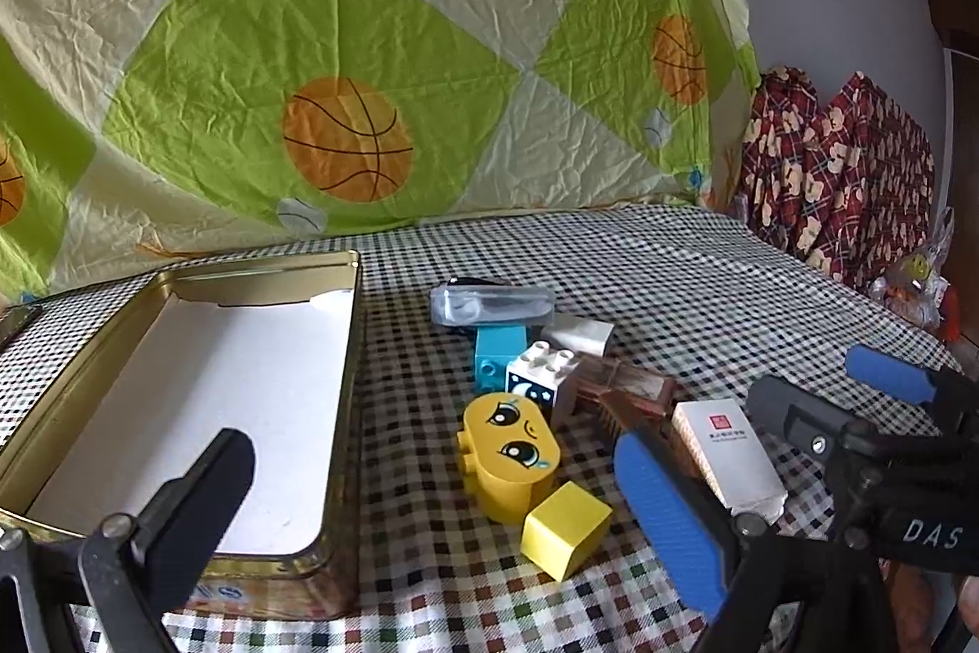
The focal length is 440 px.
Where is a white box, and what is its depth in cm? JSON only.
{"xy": [716, 432], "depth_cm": 18.1}
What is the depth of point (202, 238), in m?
0.500
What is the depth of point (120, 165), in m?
0.414
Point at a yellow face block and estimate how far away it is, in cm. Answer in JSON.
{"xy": [510, 452], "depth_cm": 18.2}
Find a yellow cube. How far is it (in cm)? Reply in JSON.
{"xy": [566, 526], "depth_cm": 14.5}
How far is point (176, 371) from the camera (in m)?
0.280
